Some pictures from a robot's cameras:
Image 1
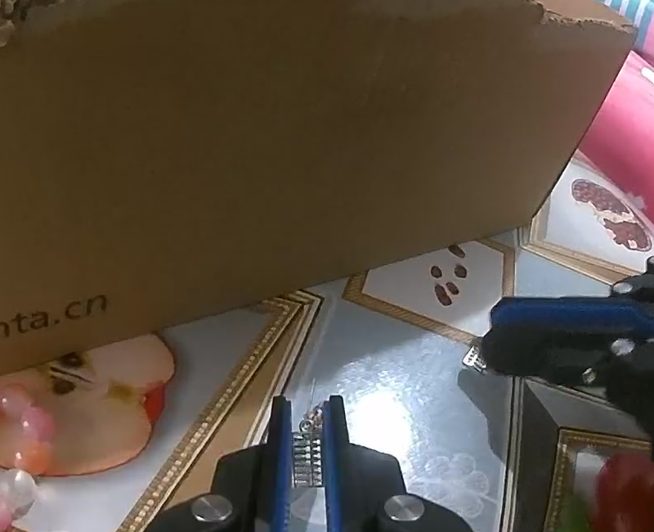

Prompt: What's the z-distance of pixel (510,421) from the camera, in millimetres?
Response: 152 millimetres

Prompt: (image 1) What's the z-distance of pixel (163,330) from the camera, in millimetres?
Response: 145 millimetres

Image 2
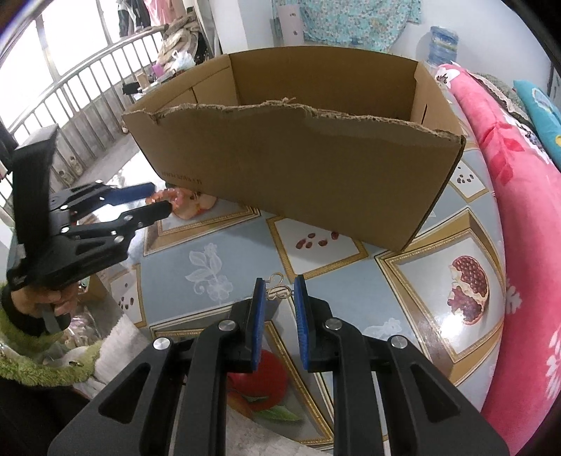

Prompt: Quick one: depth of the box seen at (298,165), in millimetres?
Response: 128 millimetres

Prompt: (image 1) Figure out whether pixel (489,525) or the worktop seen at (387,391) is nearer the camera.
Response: pixel (489,525)

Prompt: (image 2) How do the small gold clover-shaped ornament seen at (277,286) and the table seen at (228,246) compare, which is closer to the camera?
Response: the small gold clover-shaped ornament

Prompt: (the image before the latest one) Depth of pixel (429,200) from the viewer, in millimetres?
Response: 171 millimetres

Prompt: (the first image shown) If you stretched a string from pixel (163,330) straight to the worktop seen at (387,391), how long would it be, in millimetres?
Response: 70 millimetres

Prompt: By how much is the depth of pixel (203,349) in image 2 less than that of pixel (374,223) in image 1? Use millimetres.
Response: 101 millimetres

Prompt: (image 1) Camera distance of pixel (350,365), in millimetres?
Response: 153 millimetres

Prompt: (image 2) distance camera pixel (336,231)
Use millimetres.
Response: 171 millimetres

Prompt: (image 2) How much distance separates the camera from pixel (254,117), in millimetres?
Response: 108 millimetres

